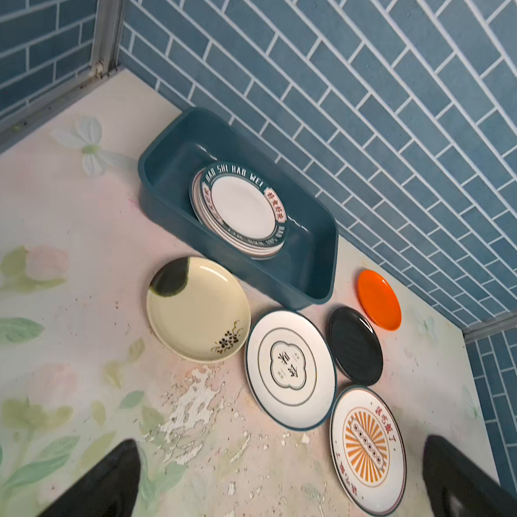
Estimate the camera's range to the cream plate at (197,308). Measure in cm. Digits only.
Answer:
42.1
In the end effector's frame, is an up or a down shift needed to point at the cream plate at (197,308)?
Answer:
down
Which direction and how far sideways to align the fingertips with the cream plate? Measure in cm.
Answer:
11.5 left
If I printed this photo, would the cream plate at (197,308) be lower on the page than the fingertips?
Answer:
no
